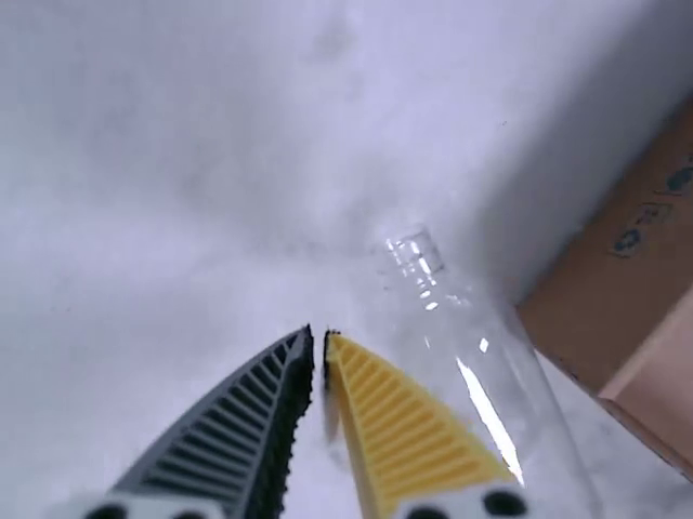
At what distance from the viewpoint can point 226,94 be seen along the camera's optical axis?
0.474 ft

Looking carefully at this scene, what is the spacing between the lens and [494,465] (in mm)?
87

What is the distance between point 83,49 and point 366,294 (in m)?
0.110

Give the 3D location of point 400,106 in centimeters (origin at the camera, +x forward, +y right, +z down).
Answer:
(15.2, 1.6, -4.8)

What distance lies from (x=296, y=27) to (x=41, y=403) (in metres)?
0.143

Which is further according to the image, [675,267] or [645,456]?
[645,456]

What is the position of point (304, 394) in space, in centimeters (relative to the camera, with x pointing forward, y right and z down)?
(11.9, -1.1, 3.2)

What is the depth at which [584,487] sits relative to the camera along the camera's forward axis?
0.634ft

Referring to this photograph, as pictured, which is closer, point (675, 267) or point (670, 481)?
point (675, 267)

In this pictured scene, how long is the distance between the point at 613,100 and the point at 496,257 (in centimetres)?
6.3

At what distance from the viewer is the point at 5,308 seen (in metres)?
0.151

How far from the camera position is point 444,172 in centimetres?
15.8

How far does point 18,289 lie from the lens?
0.150 meters

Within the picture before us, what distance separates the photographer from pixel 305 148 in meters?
0.151

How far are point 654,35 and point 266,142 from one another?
0.425ft

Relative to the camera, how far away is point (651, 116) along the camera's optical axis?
16.1cm

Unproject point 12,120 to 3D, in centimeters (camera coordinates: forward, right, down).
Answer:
(13.9, -9.6, -4.0)

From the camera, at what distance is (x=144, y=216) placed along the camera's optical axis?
5.89 inches

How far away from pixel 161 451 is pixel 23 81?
0.376 feet

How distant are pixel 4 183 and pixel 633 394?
0.725ft
